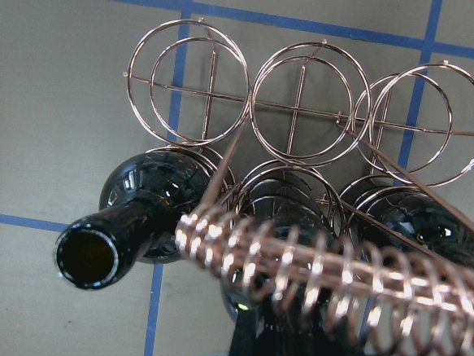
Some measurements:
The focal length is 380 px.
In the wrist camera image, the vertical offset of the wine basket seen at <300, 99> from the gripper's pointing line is 13.3 cm up.
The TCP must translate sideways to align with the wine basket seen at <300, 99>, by 2.5 cm right.
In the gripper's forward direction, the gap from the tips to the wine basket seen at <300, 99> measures 22.7 cm.
